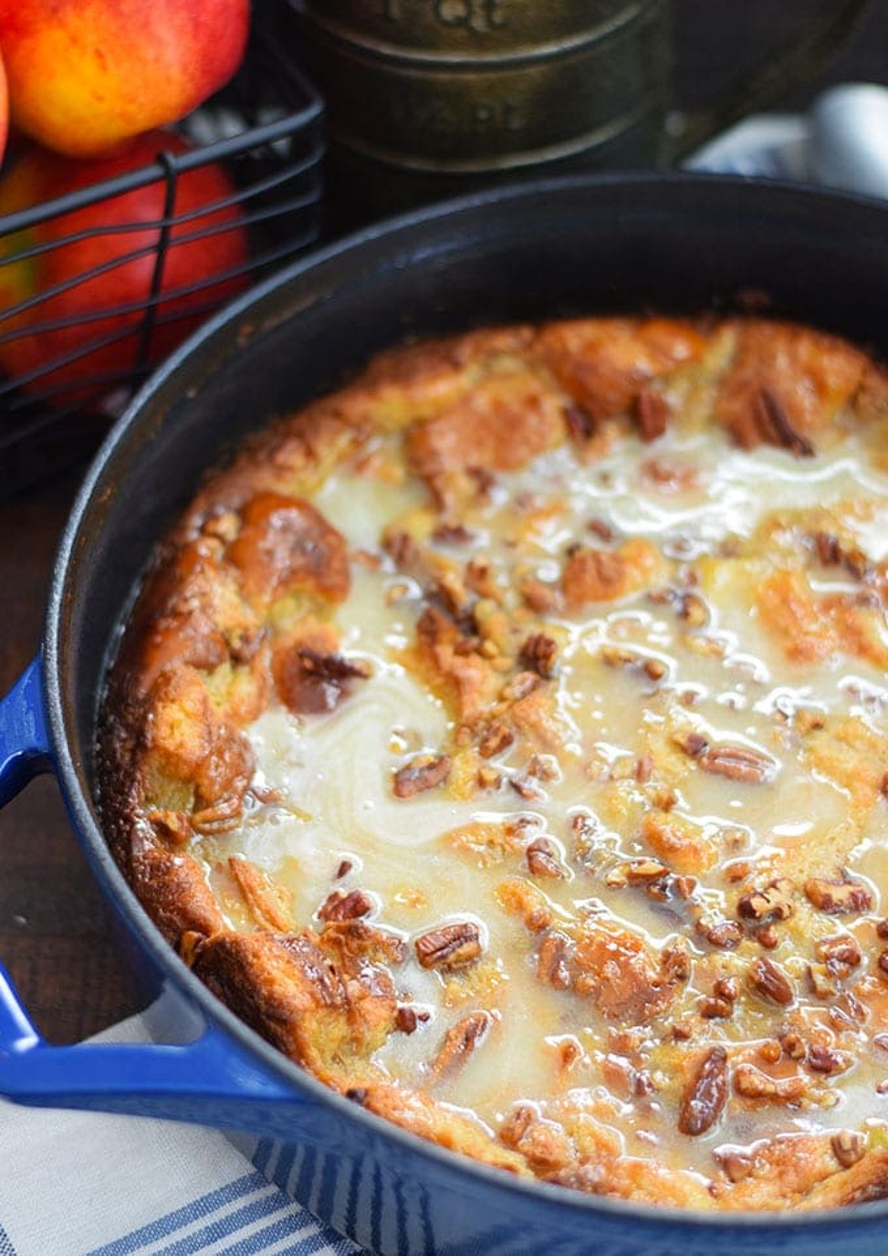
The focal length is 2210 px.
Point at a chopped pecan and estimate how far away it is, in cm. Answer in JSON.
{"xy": [704, 1093], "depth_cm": 54.3}
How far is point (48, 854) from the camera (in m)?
0.645
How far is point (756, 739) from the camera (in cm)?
61.5
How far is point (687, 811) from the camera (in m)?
0.599
